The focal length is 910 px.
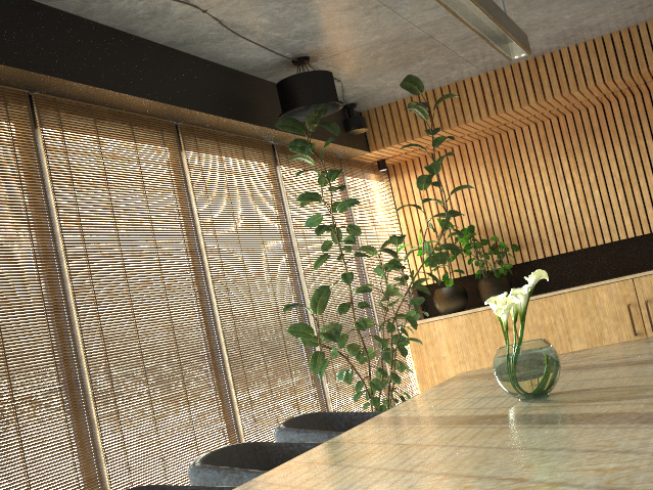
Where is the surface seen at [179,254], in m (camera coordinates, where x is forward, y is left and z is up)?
(6.11, 0.99, -0.06)

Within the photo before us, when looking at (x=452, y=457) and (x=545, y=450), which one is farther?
(x=452, y=457)

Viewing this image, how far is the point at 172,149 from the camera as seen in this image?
20.8 ft

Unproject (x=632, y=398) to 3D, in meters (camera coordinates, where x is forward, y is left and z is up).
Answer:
(3.31, -1.13, -0.57)

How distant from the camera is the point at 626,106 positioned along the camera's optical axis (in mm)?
9309

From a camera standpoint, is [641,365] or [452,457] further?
[641,365]

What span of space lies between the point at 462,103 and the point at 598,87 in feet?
4.28

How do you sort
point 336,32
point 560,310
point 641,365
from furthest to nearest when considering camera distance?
point 560,310
point 336,32
point 641,365

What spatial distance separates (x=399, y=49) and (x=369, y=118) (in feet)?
6.40

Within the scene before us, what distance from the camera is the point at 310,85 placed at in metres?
6.83

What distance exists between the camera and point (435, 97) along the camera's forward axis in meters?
9.04

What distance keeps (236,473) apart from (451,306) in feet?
18.7

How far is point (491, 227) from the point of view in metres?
9.90

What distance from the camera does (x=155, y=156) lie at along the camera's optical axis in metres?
6.15

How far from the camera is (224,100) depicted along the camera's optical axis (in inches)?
263

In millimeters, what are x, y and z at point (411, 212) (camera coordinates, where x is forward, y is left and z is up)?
(10339, -972, 374)

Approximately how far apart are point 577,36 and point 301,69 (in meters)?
2.75

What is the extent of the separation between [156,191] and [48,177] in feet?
3.36

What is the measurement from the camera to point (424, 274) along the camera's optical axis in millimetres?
10239

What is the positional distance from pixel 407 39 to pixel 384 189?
320 centimetres

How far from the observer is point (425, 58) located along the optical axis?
25.6 ft

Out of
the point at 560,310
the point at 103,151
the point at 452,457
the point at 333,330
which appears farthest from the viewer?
the point at 560,310
